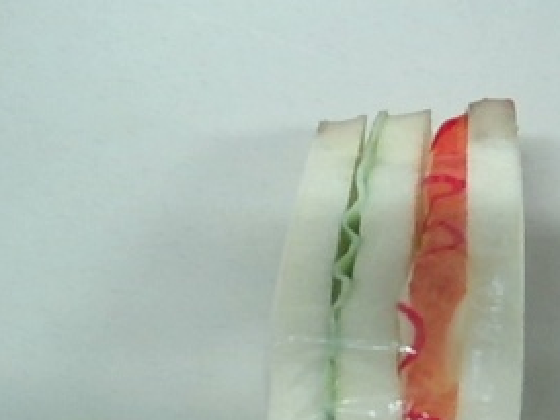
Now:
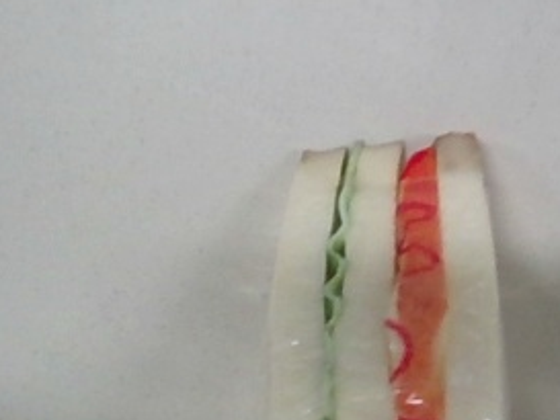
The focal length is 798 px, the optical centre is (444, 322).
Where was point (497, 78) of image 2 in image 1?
[533, 4]
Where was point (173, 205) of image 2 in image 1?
[236, 143]
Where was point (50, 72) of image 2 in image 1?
[114, 23]
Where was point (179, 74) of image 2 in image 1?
[236, 17]
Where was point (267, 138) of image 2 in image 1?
[321, 73]
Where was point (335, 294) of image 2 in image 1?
moved
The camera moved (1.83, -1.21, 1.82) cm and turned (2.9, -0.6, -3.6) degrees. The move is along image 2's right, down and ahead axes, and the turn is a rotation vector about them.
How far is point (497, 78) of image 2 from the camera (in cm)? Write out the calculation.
In image 1: (533, 4)
Lens distortion: small
With the camera's turn undone = (533, 4) rotated by (-2.9, 0.6, 3.6) degrees = (558, 56)
Disparity in x = 558 - 497 = 61 px
Pixels from centre = 558 - 444 = 114 px
Depth = (focal length · move right - pixels from centre · move ahead) / disparity = (798 · 1.83 - 114 · 1.82) / 61 = (1460.34 - 207.48) / 61 = 1252.86 / 61 = 20.5 cm
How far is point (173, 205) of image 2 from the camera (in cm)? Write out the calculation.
In image 1: (236, 143)
Lens distortion: small
With the camera's turn undone = (236, 143) rotated by (-2.9, 0.6, 3.6) degrees = (257, 173)
Disparity in x = 257 - 173 = 84 px
Pixels from centre = 257 - 444 = -187 px
Depth = (focal length · move right - pixels from centre · move ahead) / disparity = (798 · 1.83 - (-187) · 1.82) / 84 = (1460.34 - (-340.34)) / 84 = 1800.68 / 84 = 21.4 cm
